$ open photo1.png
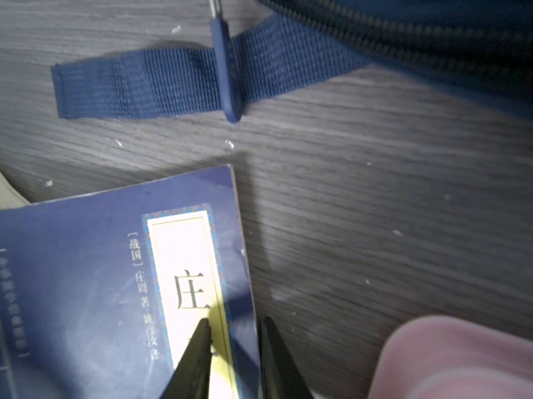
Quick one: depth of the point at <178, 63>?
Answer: Roughly 0.089 m.
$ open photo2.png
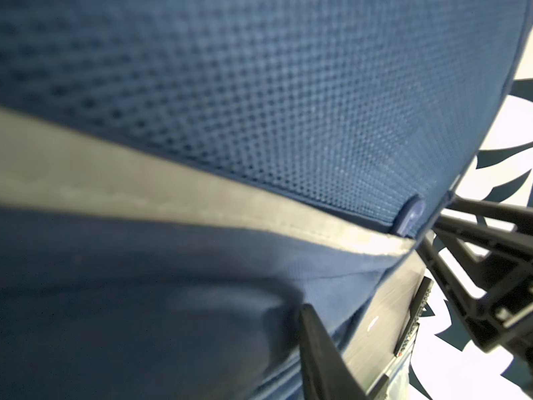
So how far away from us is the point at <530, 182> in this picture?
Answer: 0.462 m, roughly.
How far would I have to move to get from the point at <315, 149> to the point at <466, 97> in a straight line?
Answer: My estimate is 0.074 m.
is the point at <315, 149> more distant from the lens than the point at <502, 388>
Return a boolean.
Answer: False
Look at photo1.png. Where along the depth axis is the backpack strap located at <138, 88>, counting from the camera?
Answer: Close to 0.095 m.
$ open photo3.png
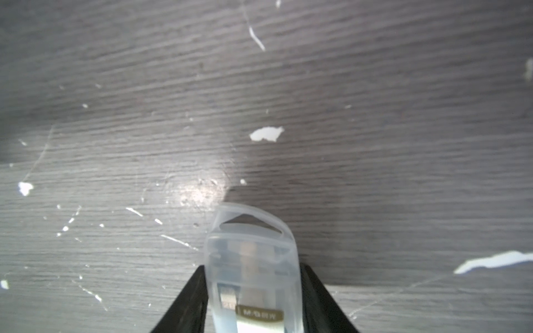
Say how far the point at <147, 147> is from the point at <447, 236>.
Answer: Roughly 0.130 m.
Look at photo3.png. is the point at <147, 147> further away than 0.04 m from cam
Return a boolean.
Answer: True
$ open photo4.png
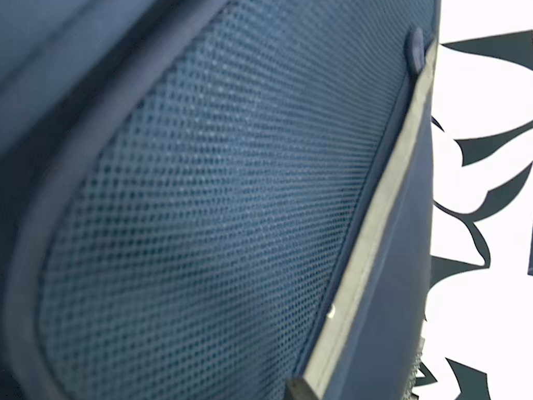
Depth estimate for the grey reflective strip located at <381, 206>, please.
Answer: Roughly 0.150 m.
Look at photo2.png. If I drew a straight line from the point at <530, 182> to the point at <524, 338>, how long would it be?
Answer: approx 0.548 m
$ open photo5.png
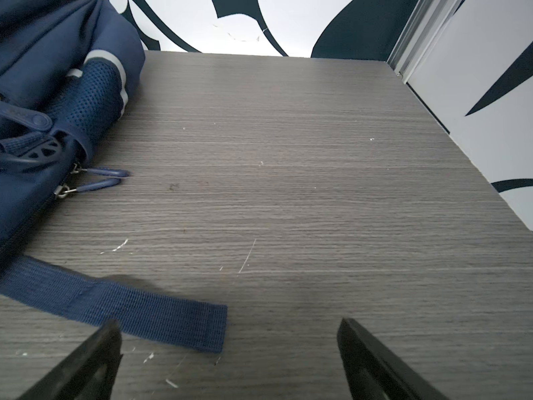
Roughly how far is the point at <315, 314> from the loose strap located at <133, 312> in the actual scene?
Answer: Looks like 0.112 m.
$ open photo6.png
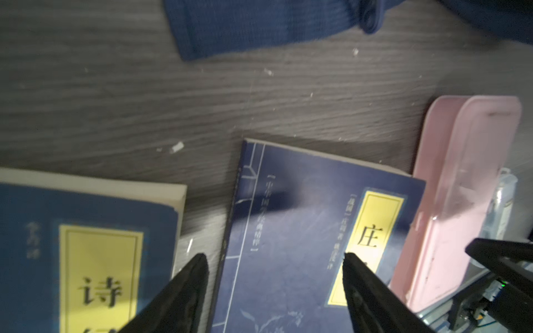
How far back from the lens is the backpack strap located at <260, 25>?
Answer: 0.090 m, roughly.
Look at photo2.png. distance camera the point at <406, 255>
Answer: About 0.132 m from the camera.
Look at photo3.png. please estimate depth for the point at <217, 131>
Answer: Roughly 0.075 m.
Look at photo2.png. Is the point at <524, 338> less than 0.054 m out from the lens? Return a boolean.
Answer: False
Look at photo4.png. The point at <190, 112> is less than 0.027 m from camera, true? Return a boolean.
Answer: False
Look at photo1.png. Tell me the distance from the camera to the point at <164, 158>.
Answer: 0.100 m or so.
